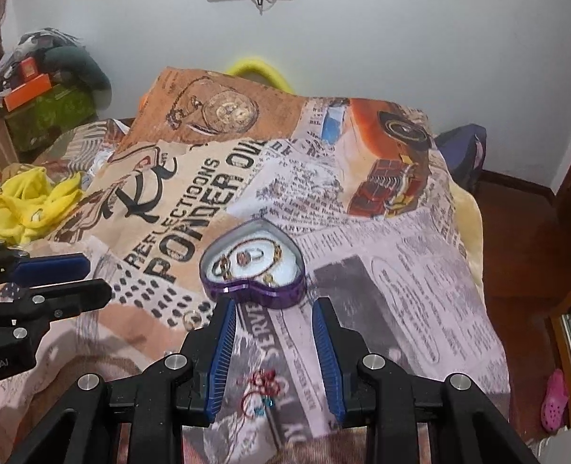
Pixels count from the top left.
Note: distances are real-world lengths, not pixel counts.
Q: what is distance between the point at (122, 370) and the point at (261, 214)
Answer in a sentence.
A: A string stretched from the point at (122, 370) to the point at (261, 214) would measure 0.237 m.
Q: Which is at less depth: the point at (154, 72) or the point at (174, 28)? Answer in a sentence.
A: Comparing the point at (154, 72) with the point at (174, 28), the nearer to the camera is the point at (174, 28).
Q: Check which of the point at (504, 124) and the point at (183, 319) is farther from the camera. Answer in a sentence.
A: Looking at the point at (504, 124) and the point at (183, 319), the one further back is the point at (504, 124).
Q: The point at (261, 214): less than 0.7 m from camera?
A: yes
